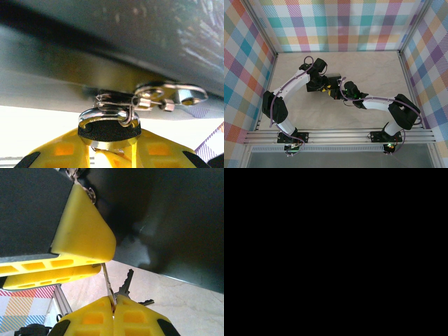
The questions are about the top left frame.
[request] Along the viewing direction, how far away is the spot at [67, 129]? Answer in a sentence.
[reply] From the lens, the spot at [67, 129] is about 275 millimeters away.
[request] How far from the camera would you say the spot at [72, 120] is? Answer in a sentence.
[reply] The distance between the lens and the spot at [72, 120] is 268 millimeters.
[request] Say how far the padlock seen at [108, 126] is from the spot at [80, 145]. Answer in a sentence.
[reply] The segment joining the padlock seen at [108, 126] and the spot at [80, 145] has a length of 17 millimeters.
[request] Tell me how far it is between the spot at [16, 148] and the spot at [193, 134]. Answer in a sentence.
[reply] A straight line from the spot at [16, 148] to the spot at [193, 134] would be 553 millimeters long.
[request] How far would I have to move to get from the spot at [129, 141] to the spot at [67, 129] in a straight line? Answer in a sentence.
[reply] The estimated distance from the spot at [67, 129] to the spot at [129, 141] is 233 millimeters.
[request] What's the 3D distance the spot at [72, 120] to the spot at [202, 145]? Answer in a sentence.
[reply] The distance separating the spot at [72, 120] and the spot at [202, 145] is roughly 660 millimeters.
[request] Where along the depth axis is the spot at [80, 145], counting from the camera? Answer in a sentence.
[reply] From where the picture was taken, the spot at [80, 145] is about 69 millimeters away.
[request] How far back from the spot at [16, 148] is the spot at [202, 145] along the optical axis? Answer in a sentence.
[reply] The camera's distance to the spot at [202, 145] is greater than its distance to the spot at [16, 148] by 376 millimeters.
